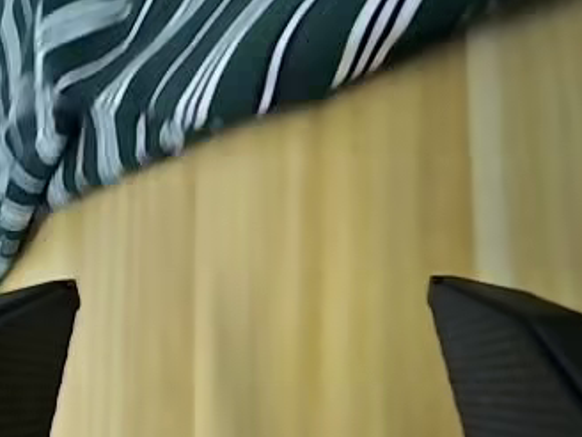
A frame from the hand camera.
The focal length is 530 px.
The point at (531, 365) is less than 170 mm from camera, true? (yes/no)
yes
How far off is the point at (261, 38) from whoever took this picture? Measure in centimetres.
Maybe 14.9 cm.
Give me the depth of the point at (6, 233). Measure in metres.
0.228 m, roughly.
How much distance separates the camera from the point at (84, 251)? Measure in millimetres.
Estimated at 199 mm.
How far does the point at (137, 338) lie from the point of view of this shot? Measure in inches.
Depth: 6.8 in.
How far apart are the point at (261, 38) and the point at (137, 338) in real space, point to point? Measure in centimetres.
Best guess: 10.1 cm.
